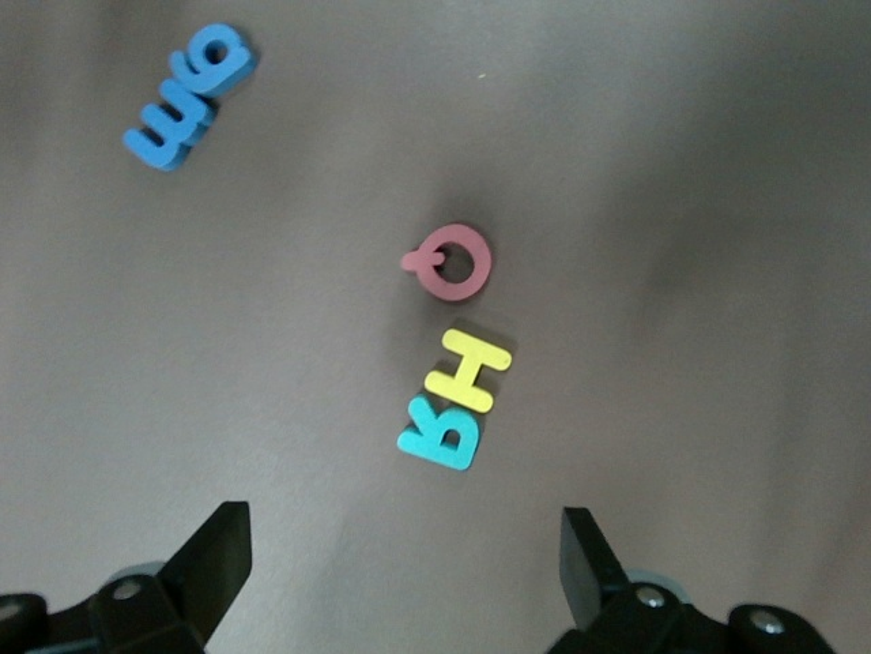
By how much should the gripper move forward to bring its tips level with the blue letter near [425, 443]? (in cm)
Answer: 7.2 centimetres
